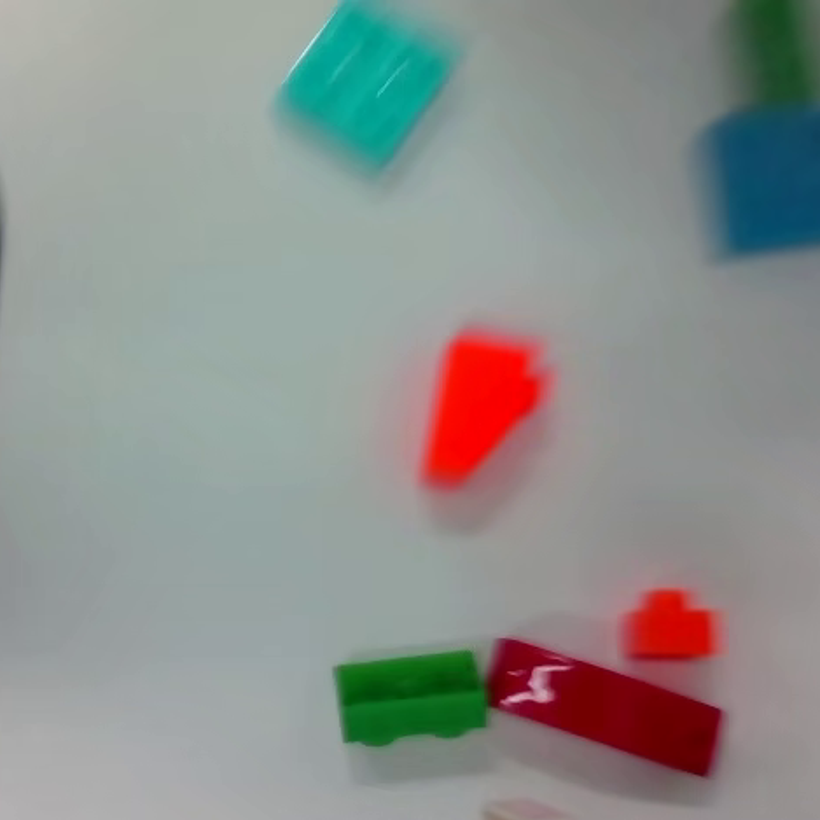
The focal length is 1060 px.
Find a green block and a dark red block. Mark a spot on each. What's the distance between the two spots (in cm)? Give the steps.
Green block: at (418, 694), depth ~ 22.7 cm
Dark red block: at (551, 689), depth ~ 22.7 cm
Difference across the image ~ 2.8 cm
Depth difference = 22.7 - 22.7 = 0.0 cm
Straight-line distance = sqrt(difference across the image**2 + depth difference**2) = sqrt(2.8**2 + 0.0**2) = 2.8 cm
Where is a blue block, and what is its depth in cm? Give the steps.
Pixel: (373, 70)
Edges: (314, 40), (421, 113)
Apparent span = sqrt((421 - 314)**2 + (113 - 40)**2) = 130 px
Real span ~ 3.1 cm
Distance = focal length * real span / apparent span = 1060 * 3.1 / 130 = 25.3 cm
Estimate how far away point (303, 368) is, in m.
0.252
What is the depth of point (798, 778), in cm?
23.1
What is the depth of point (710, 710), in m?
0.226
